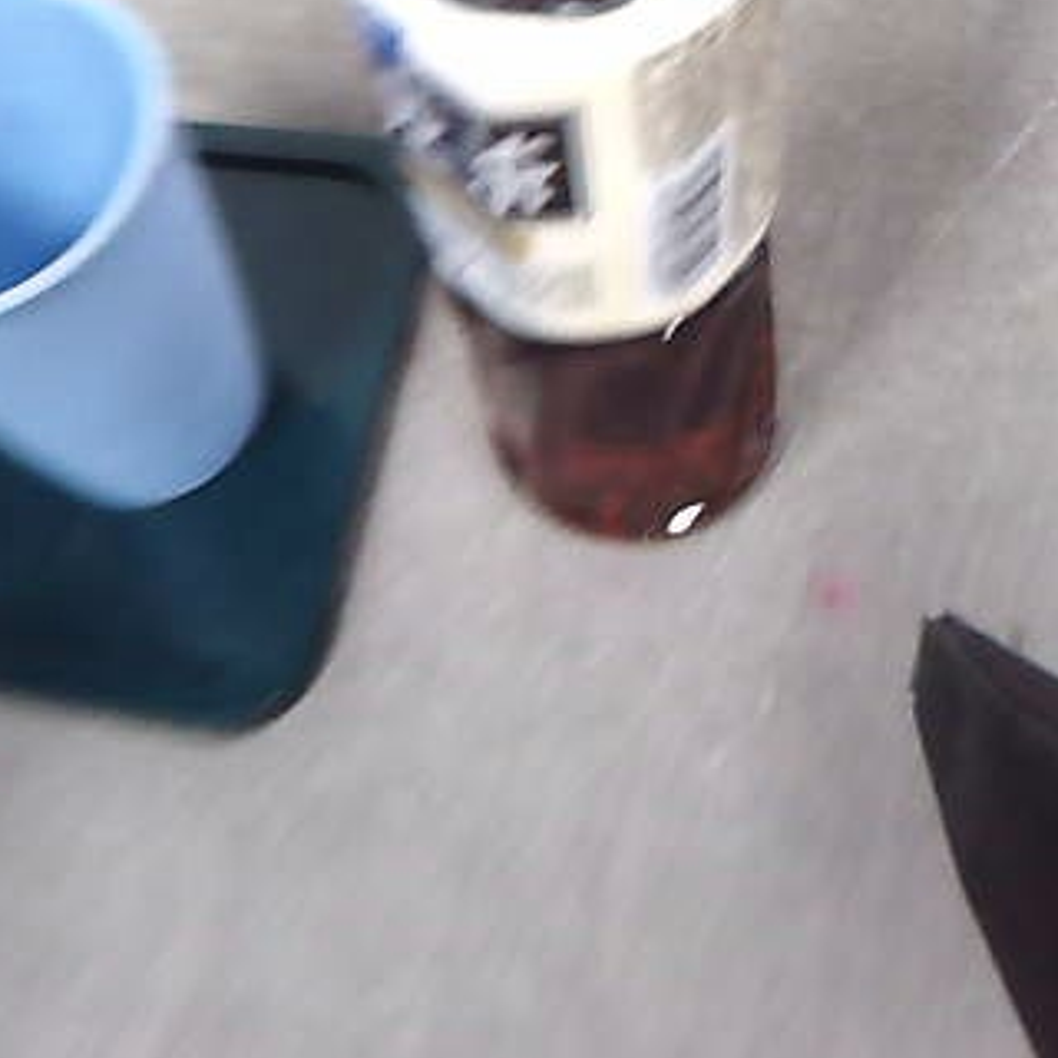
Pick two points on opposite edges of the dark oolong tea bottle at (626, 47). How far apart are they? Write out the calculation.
True size ≈ 5.7 cm
Edges: (368, 47), (778, 47)
Size in the image = 778 - 368 = 410 px
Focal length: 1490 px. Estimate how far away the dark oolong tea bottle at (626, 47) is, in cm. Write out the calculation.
Depth = focal length * true size / size in the image = 1490 * 5.7 / 410 = 20.7 cm
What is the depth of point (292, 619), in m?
0.34
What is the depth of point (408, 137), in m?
0.23
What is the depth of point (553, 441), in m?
0.30
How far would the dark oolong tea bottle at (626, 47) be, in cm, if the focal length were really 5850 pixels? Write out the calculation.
Depth = focal length * true size / size in the image = 5850 * 5.7 / 410 = 81.3 cm
